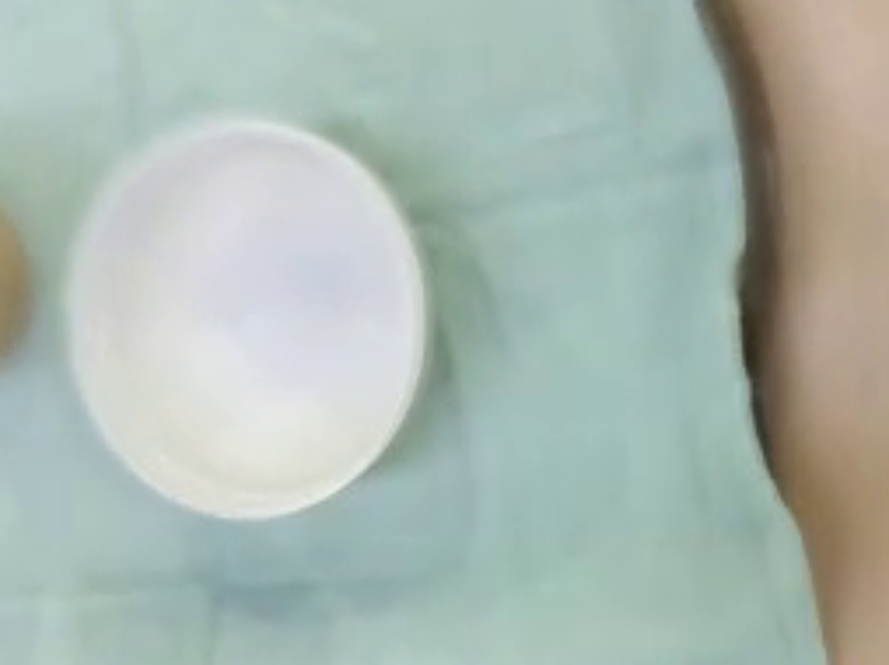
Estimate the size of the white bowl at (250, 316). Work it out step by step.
Actual size ≈ 12.0 cm
Edge pixels: (246, 120), (246, 516)
Size in the image = 516 − 120 = 396 px
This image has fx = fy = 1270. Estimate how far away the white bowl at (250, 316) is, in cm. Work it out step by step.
Depth = focal length × actual size / size in the image = 1270 × 12.0 / 396 = 38.5 cm
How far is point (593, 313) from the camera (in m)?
0.385
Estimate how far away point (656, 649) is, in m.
0.384
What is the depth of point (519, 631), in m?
0.395
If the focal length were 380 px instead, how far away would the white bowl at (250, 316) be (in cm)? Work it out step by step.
Depth = focal length × actual size / size in the image = 380 × 12.0 / 396 = 11.5 cm
